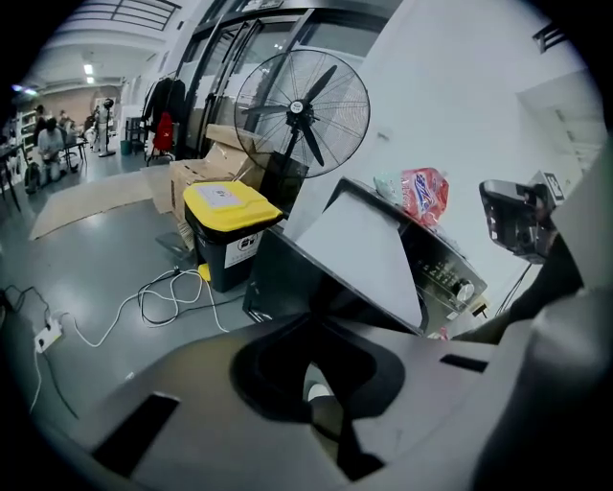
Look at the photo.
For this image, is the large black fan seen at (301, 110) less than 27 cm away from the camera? no
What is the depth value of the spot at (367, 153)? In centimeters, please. 89.5 cm from the camera.
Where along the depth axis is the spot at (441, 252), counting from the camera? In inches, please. It's roughly 11.7 in from the lens.
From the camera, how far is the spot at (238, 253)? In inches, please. Somewhere near 26.8 in.
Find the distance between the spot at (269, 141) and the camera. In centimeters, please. Roughly 115.3 cm from the viewpoint.
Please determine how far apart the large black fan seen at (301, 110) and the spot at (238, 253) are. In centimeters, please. 81.0 cm
